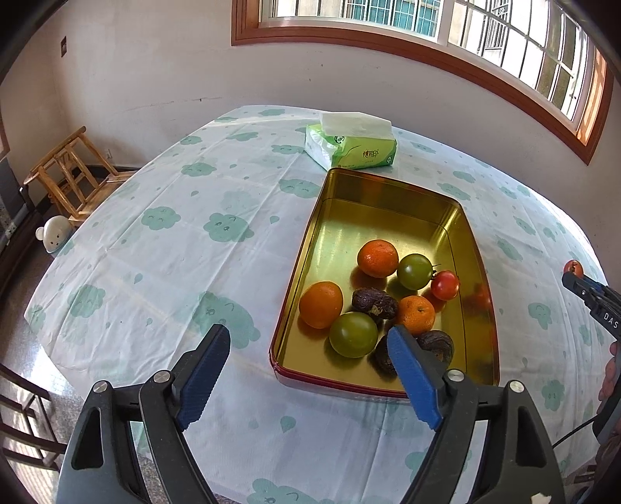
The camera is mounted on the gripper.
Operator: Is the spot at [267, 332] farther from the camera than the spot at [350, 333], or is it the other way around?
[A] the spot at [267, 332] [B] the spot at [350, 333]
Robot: [A]
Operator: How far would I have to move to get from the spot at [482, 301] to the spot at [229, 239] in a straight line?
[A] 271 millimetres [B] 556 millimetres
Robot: [A]
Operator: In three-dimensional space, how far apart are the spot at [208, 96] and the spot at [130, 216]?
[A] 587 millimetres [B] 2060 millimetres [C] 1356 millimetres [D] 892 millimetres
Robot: [D]
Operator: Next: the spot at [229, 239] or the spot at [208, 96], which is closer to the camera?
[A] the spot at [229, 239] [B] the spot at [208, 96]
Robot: [A]
